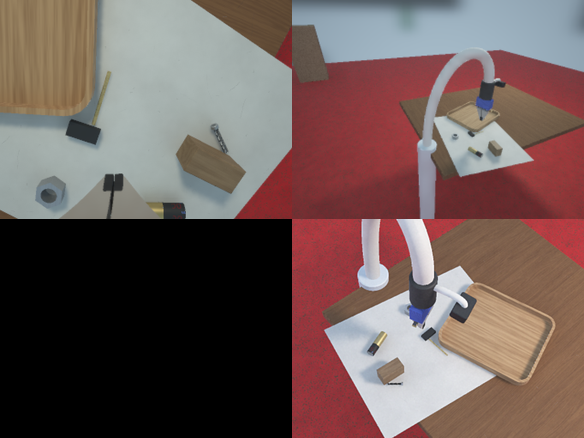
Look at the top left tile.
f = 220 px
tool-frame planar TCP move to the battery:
Right 6.4 cm; down 10.0 cm.
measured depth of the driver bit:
26.4 cm.
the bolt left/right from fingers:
Right 12.4 cm.
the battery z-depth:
27.9 cm.
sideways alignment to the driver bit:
Left 2.0 cm.
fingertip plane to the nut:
10.5 cm.
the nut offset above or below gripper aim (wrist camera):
Down 8.8 cm.
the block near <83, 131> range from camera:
26.6 cm.
